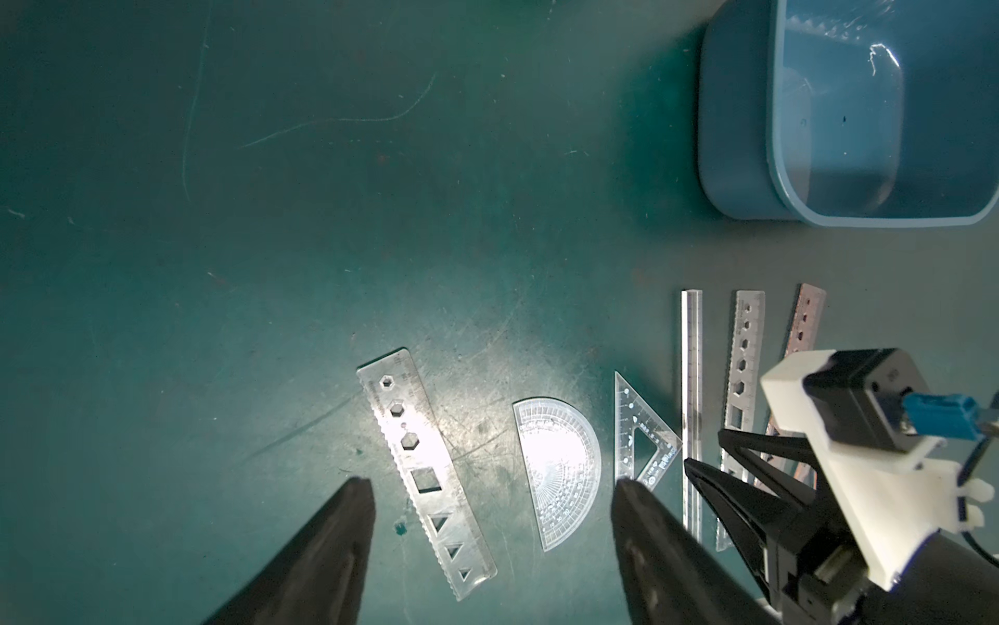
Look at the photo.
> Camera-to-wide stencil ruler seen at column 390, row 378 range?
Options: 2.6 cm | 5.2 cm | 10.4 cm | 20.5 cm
20.5 cm
